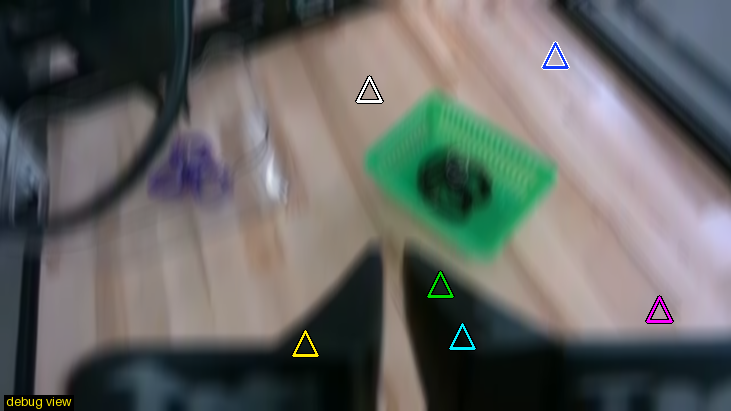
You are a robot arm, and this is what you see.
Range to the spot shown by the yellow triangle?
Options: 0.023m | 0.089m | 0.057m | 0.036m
0.057m
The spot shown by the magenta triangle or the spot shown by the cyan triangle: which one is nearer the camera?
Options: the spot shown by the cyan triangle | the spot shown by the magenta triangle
the spot shown by the cyan triangle
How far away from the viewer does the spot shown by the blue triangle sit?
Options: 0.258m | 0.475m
0.475m
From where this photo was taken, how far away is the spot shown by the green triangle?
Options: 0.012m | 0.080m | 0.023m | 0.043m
0.080m
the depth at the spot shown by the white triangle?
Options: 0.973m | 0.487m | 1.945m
0.487m
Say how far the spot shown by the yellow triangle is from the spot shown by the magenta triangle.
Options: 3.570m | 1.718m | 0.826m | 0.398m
0.398m
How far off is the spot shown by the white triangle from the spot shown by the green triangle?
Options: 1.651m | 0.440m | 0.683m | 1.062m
0.440m
